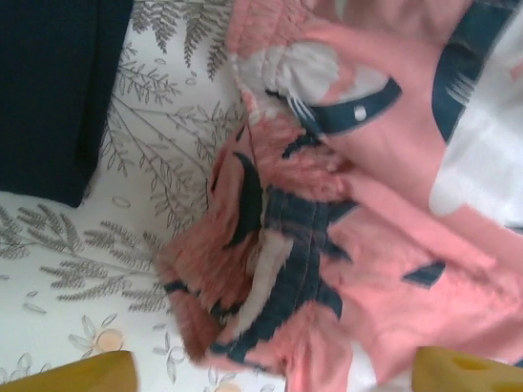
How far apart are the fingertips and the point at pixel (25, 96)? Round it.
6 inches
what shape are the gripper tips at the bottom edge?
rounded
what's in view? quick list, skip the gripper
patterned garment, dark fabric piece, leaf-print sheet
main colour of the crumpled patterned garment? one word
pink
